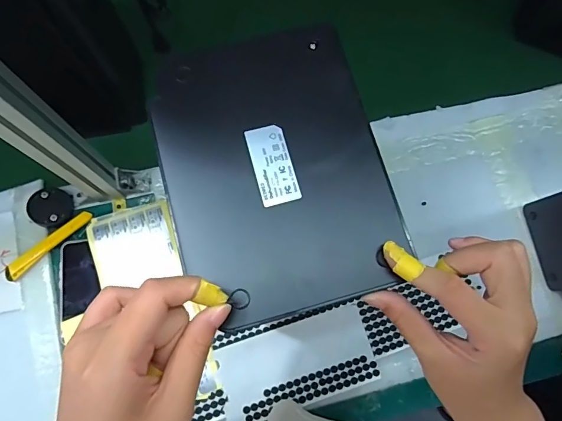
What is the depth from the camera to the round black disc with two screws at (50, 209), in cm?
60.0
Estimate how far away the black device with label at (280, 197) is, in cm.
26.3
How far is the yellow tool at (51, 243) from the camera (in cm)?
58.7
